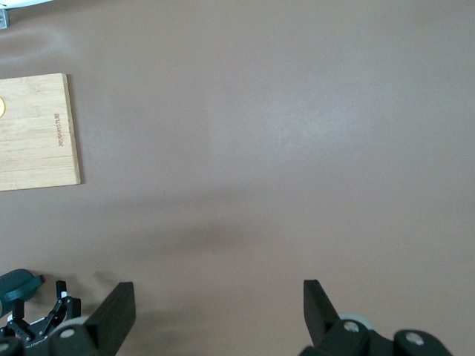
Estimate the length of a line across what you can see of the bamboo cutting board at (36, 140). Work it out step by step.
Physical size: about 23.4 cm
Endpoints: (31, 76), (40, 187)
Apparent size = sqrt((40 - 31)^2 + (187 - 76)^2) = 111 px
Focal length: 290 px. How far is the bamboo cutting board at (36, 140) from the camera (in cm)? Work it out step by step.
Distance from the camera = focal length * physical size / apparent size = 290 * 23.4 / 111 = 61.1 cm
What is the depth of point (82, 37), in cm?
59.8
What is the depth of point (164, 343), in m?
0.66
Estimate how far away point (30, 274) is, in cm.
64.7
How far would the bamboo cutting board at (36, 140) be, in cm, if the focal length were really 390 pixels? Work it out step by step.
Distance from the camera = focal length * physical size / apparent size = 390 * 23.4 / 111 = 82.2 cm
